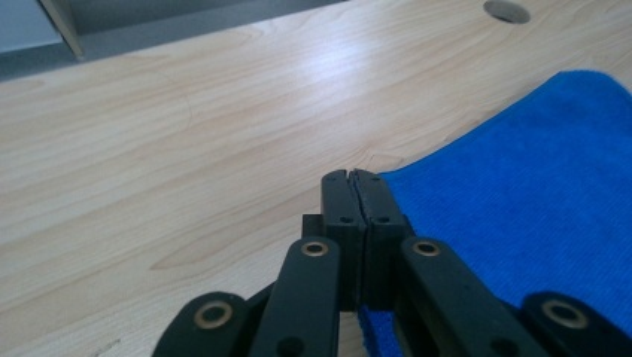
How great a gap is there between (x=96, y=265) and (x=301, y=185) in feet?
0.37

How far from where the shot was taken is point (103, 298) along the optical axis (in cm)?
14.8

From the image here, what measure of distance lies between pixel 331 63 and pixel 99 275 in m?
0.21

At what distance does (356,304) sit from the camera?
0.09 m

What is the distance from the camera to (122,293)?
15.0 cm

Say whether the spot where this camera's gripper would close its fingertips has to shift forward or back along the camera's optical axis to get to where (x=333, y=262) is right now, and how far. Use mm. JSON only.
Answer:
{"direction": "back", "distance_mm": 43}

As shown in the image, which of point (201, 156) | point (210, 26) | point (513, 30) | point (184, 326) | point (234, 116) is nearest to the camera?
point (184, 326)

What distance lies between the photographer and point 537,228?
7.25 inches

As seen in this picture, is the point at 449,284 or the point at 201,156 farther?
the point at 201,156

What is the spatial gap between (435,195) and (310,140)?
0.280ft

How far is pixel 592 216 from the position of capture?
190 mm

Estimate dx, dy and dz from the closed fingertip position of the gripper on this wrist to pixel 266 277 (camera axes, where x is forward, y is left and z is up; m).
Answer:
(0.047, 0.035, -0.043)

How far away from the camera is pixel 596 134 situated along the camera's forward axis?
227 mm

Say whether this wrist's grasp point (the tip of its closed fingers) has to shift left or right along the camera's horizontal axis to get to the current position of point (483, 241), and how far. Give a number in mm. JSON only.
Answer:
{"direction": "right", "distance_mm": 82}

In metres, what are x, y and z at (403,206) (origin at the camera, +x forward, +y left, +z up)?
(0.186, -0.051, -0.016)

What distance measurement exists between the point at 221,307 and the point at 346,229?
3.5cm

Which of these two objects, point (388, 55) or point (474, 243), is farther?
point (388, 55)

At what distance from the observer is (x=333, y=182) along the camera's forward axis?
0.393ft

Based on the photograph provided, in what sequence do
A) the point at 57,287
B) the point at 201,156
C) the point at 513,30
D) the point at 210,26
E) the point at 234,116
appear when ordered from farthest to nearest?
1. the point at 210,26
2. the point at 513,30
3. the point at 234,116
4. the point at 201,156
5. the point at 57,287

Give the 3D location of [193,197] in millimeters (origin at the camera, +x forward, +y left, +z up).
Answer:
(183, 69, -11)

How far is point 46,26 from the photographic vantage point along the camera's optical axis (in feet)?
3.38

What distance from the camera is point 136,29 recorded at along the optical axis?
4.124 feet

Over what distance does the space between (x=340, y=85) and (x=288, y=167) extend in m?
0.09

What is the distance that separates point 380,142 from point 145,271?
15.7cm

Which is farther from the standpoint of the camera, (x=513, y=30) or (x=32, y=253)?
(x=513, y=30)

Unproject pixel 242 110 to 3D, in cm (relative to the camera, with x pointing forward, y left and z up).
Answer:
(22.5, 5.1, 4.7)

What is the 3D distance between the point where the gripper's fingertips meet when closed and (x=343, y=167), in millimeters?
92
